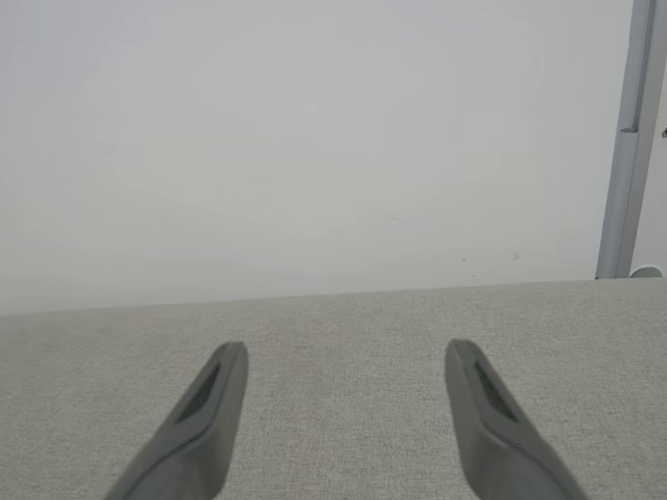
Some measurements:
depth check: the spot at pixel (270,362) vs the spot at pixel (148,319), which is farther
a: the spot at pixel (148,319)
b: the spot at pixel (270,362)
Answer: a
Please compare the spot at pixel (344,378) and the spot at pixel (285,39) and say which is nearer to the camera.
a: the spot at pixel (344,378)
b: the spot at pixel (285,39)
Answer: a
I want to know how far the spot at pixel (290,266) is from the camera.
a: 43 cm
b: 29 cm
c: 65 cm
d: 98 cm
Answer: c
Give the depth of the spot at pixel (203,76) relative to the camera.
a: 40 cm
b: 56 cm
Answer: b
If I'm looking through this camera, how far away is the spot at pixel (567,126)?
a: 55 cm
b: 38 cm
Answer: a
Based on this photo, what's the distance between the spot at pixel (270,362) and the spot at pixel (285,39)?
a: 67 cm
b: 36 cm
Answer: b
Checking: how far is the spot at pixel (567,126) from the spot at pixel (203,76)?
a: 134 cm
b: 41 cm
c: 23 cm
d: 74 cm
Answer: b
